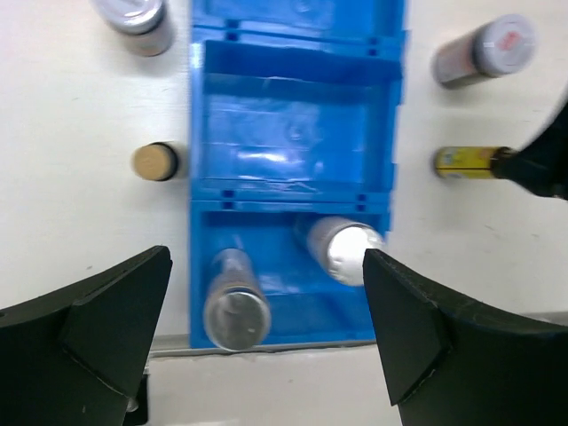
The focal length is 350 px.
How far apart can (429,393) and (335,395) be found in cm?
48.4

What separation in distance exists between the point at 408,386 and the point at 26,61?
47.3 cm

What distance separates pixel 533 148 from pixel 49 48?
1.664 ft

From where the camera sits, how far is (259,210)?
1.110ft

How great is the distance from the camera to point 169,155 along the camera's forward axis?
0.285 metres

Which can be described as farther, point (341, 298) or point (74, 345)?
point (341, 298)

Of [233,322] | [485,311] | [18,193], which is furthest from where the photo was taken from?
[18,193]

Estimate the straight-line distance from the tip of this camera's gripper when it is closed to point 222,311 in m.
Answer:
0.174

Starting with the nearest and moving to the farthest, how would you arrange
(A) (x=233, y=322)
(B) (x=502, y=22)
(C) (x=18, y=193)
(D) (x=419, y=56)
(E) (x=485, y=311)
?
(E) (x=485, y=311) < (A) (x=233, y=322) < (B) (x=502, y=22) < (C) (x=18, y=193) < (D) (x=419, y=56)

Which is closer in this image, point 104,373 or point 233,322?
point 104,373

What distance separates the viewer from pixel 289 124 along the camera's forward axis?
1.436ft

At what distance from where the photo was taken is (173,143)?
0.414m

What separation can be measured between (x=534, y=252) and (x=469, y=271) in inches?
4.52

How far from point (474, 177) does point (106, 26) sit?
1.505 ft

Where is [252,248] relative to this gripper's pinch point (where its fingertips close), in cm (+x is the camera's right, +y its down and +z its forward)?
(-2.7, 2.6, 30.6)

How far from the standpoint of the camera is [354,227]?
31.7 cm

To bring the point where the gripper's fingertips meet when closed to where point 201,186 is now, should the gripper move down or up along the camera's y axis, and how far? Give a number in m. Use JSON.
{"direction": "up", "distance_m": 0.044}

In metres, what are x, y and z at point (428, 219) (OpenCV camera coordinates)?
(0.216, 0.005, 0.497)

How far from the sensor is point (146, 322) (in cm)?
12.6

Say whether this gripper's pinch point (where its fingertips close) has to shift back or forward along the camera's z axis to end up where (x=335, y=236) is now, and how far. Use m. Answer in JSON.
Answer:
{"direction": "forward", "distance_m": 0.170}

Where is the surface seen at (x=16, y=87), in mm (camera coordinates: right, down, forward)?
(-288, -142, 380)

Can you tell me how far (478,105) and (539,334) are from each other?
20.66 inches

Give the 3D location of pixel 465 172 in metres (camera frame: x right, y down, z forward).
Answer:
(0.229, -0.053, 0.420)

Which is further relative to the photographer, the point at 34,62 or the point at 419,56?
the point at 419,56

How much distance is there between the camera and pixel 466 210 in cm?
50.5

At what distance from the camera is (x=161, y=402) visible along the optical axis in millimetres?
466

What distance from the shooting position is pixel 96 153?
1.333ft
